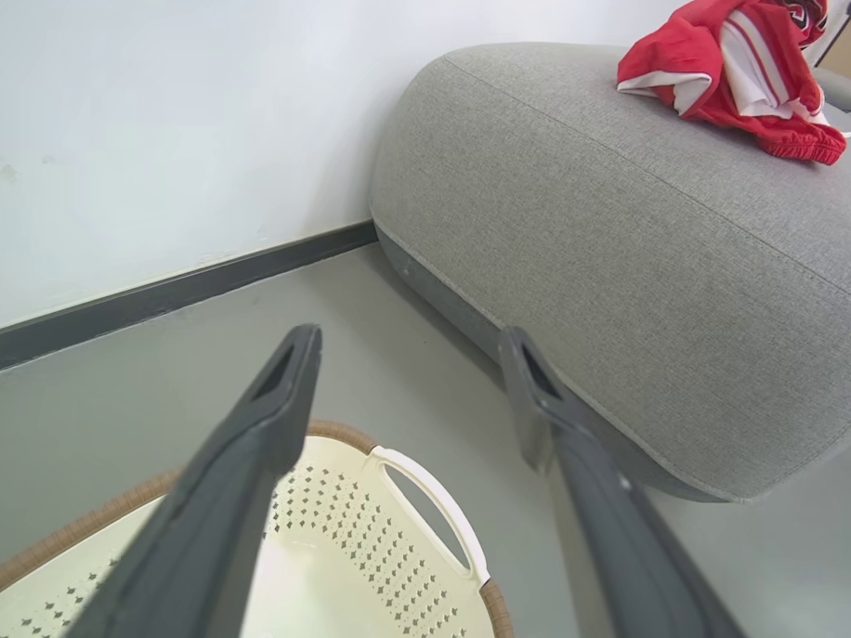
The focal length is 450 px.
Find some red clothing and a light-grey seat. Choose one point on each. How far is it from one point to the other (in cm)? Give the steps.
Red clothing: pixel (738, 72), depth ~ 39.1 cm
Light-grey seat: pixel (626, 276), depth ~ 39.2 cm
Difference across the image ~ 21.5 cm
Depth difference = 39.2 - 39.1 = 0.1 cm
Straight-line distance = sqrt(difference across the image**2 + depth difference**2) = sqrt(21.5**2 + 0.1**2) = 21.5 cm
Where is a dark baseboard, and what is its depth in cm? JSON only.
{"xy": [88, 317], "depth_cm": 46.7}
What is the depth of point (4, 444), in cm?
38.6
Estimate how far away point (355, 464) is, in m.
0.34
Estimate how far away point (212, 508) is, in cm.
6.6
